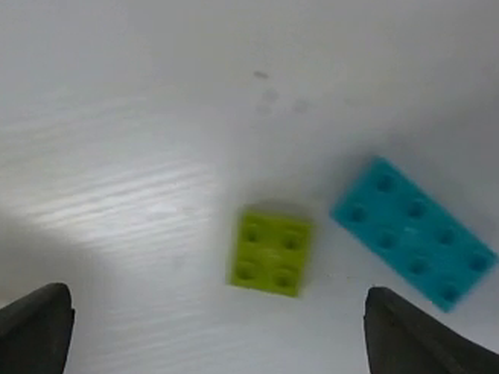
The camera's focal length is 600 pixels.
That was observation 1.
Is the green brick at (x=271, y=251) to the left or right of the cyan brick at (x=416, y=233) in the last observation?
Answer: Left
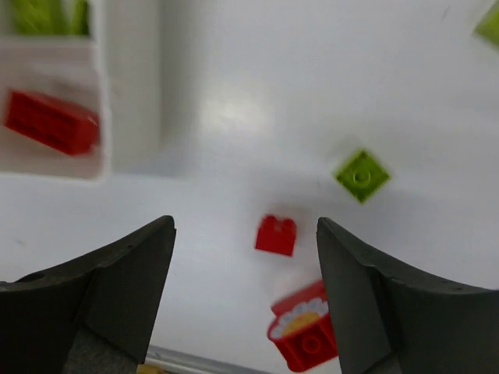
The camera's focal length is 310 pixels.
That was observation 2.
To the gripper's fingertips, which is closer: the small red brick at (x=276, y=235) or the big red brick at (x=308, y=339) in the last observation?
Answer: The small red brick
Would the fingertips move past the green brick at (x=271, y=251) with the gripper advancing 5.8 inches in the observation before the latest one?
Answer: Yes
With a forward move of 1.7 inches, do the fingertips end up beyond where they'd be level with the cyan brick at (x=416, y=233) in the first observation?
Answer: No
